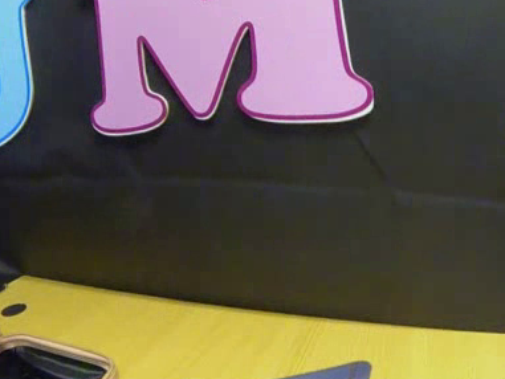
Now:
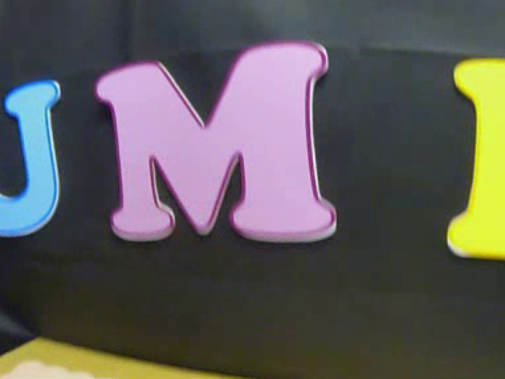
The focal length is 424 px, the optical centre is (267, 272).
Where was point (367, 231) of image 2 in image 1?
[410, 119]
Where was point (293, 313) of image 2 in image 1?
[318, 224]
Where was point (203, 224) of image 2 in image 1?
[204, 108]
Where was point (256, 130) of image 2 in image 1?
out of view
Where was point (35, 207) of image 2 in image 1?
[6, 115]
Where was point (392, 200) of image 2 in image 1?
[442, 80]
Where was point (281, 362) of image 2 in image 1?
[303, 289]
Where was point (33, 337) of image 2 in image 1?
[17, 275]
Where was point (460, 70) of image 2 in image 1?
out of view
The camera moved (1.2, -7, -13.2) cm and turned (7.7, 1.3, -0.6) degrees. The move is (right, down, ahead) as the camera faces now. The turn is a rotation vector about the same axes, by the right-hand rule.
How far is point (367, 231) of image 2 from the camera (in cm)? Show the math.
Match in image 1: (410, 119)
Lens distortion: too large to triangulate
Estimated depth ≈ 58.3 cm
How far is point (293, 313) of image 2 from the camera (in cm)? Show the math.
Match in image 1: (318, 224)
Lens distortion: too large to triangulate
Estimated depth ≈ 66.8 cm
